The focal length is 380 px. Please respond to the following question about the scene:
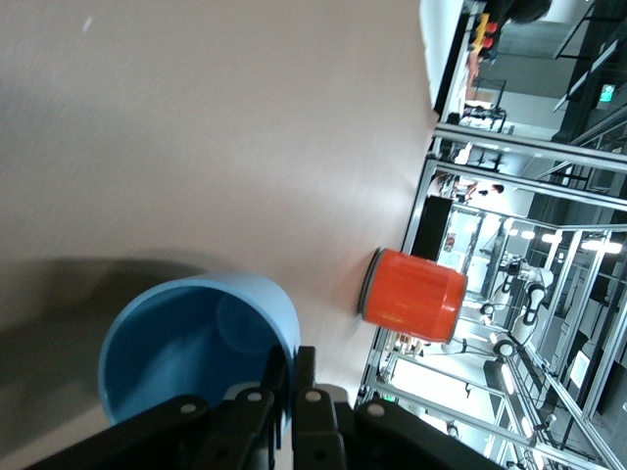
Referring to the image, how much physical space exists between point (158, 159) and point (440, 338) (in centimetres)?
77.5

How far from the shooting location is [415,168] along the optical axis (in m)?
1.192

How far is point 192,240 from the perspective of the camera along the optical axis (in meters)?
0.222

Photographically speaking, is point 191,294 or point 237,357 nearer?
point 191,294

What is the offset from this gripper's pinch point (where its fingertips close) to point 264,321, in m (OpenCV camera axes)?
(-0.021, -0.013, 0.063)

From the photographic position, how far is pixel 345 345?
841 mm

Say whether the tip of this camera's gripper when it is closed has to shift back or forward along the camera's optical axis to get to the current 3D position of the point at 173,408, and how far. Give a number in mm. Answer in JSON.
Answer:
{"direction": "back", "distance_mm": 56}

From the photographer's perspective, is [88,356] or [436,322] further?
[436,322]

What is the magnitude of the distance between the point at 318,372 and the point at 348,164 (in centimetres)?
37.5

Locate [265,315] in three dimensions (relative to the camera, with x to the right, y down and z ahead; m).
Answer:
(-0.019, 0.028, 0.136)

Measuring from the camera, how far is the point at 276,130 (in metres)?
0.283

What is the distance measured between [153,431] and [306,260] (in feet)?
1.086

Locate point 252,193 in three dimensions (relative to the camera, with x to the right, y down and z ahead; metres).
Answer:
(-0.046, -0.033, 0.273)

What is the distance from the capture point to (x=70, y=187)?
0.467 feet

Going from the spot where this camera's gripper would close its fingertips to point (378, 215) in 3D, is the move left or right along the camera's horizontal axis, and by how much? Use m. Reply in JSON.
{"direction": "right", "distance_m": 0.139}

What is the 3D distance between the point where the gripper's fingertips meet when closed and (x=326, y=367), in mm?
569

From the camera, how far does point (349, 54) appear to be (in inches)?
14.86

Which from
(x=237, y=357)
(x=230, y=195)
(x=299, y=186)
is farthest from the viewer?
(x=299, y=186)

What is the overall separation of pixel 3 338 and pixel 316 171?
292mm

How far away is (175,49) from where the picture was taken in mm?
172

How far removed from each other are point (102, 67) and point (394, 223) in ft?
3.190

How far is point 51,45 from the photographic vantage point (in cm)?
12.3

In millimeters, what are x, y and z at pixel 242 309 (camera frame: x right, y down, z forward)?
(-43, 41, 222)

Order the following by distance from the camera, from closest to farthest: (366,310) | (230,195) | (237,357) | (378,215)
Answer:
(237,357) < (230,195) < (378,215) < (366,310)

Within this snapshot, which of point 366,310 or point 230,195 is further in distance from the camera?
point 366,310

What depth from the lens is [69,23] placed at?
12.6cm

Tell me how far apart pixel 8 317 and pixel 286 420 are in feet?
0.350
